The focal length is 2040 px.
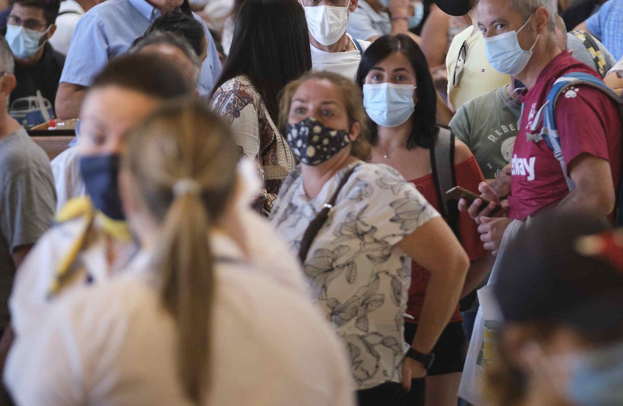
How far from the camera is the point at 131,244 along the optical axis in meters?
3.66

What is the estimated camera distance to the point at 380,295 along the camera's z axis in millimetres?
5748

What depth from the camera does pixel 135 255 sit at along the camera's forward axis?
11.7 ft

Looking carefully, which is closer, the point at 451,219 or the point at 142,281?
the point at 142,281

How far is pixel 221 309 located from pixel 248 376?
0.12 m

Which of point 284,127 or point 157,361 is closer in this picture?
point 157,361

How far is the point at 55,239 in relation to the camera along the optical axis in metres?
3.83

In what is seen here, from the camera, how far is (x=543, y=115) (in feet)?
20.8

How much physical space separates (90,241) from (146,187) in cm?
59

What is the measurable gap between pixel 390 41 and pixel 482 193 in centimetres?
82

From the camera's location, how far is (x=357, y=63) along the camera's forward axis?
9022mm

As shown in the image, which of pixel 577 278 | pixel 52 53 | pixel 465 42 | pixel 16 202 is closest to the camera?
pixel 577 278

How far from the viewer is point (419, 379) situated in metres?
6.17

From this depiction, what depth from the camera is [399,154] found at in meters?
7.39

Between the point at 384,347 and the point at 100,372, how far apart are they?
2.74 m

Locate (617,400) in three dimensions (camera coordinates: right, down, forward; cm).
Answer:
(45, 29, 300)

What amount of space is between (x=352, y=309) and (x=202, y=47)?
2.30m

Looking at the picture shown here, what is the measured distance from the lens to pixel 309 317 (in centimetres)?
335

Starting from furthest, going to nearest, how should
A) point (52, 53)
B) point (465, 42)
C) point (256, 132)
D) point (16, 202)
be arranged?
point (52, 53) → point (465, 42) → point (256, 132) → point (16, 202)

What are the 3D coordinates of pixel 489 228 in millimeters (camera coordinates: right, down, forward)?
(590, 84, 6750)

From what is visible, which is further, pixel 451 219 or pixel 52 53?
pixel 52 53

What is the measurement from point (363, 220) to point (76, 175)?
2.96ft

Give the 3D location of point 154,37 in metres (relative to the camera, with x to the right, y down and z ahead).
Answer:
(-0.50, -0.53, 6.56)
